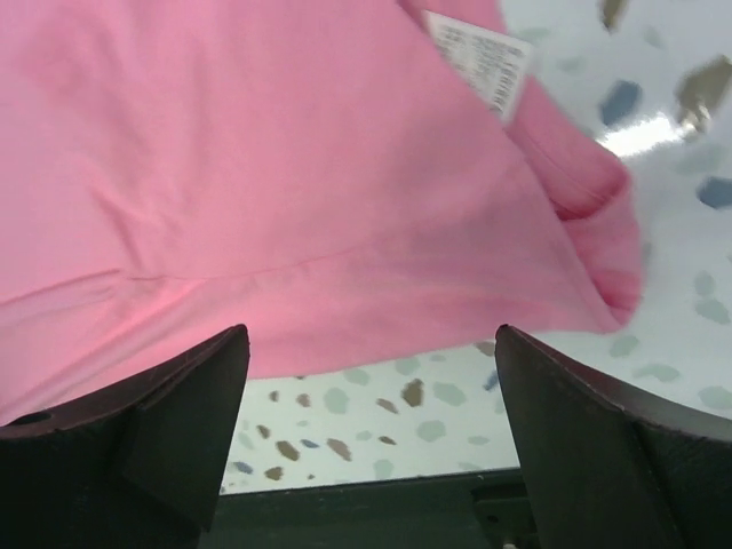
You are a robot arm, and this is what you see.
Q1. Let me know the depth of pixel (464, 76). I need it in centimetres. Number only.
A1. 17.1

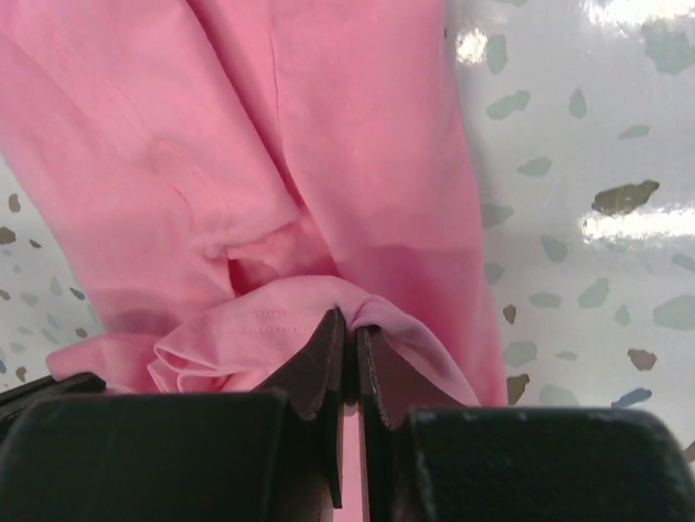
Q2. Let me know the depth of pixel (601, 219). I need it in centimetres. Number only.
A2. 14.9

